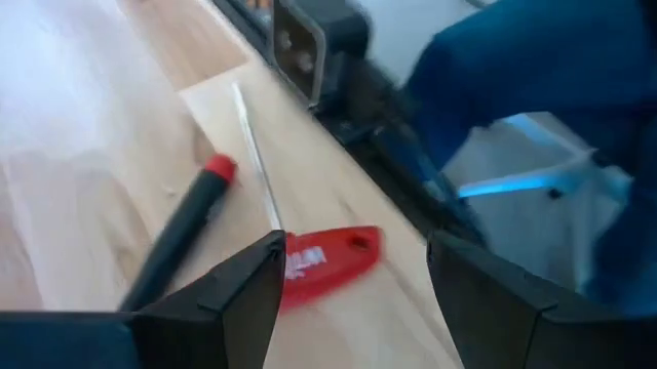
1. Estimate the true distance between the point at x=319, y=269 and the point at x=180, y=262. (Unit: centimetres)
~5.6 cm
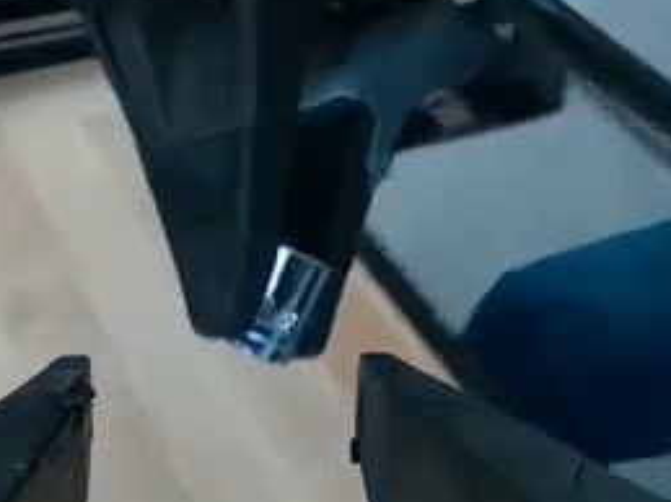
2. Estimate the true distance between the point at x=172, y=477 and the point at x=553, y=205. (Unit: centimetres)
~157.0 cm
